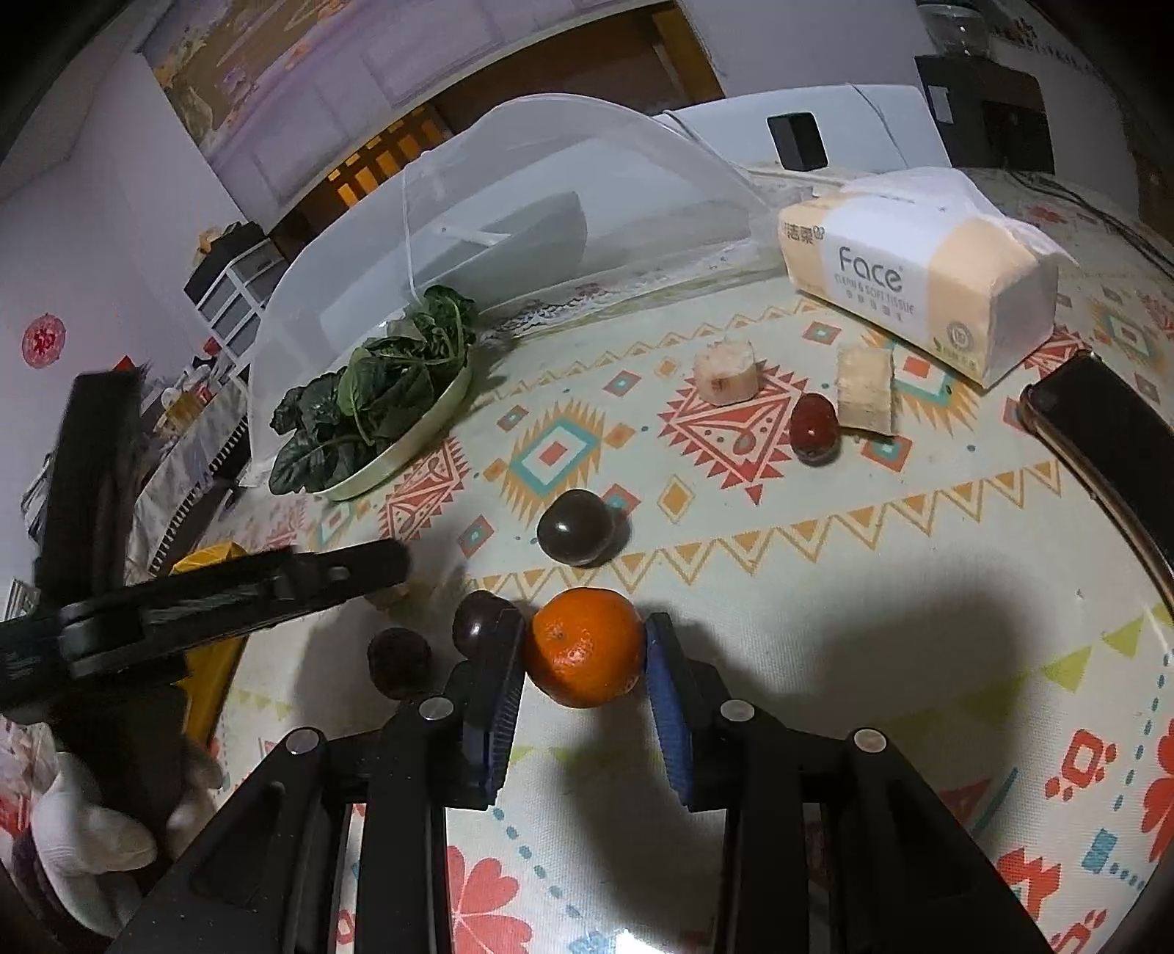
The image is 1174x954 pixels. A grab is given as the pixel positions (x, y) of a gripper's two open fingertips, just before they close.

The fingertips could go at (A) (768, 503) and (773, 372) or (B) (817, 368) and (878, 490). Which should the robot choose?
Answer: B

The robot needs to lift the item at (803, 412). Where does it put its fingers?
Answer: [[823, 383], [867, 467]]

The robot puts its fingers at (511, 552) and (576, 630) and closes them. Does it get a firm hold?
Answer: No

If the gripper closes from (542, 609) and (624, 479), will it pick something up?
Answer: Yes

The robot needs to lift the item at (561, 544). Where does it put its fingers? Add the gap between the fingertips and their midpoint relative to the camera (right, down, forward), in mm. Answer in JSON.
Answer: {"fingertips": [[533, 580], [638, 504]], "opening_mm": 50, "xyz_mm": [2, 14, 172]}

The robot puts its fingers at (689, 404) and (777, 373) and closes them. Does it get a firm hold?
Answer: Yes

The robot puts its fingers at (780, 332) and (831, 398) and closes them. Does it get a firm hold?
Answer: No

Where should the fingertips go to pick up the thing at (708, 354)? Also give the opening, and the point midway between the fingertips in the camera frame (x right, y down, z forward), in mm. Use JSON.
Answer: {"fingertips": [[677, 395], [781, 369]], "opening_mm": 52, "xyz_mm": [70, -58, 197]}

